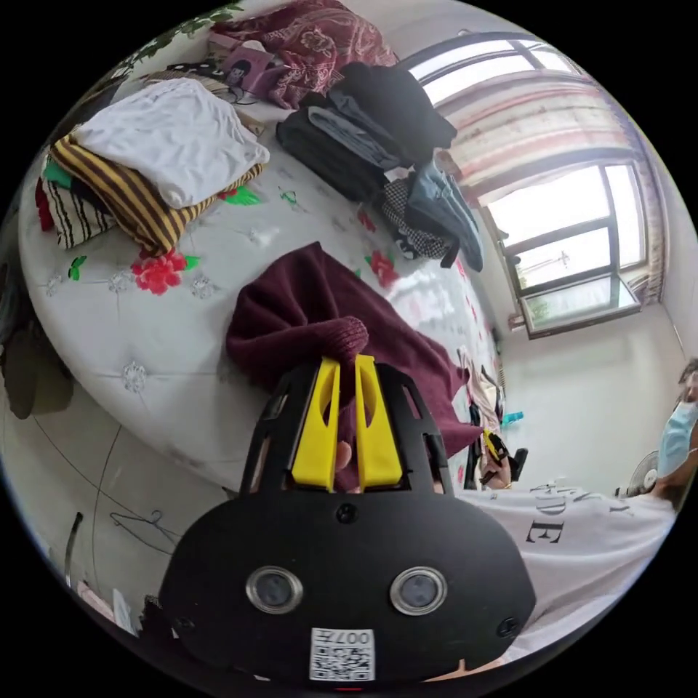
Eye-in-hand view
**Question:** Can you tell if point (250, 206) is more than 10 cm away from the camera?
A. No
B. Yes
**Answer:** B

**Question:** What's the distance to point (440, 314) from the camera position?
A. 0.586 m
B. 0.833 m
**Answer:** B

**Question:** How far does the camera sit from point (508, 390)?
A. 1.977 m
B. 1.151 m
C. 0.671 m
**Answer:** A

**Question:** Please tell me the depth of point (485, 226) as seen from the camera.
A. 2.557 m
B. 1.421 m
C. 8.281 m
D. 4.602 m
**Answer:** B

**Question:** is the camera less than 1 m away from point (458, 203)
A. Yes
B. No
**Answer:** A

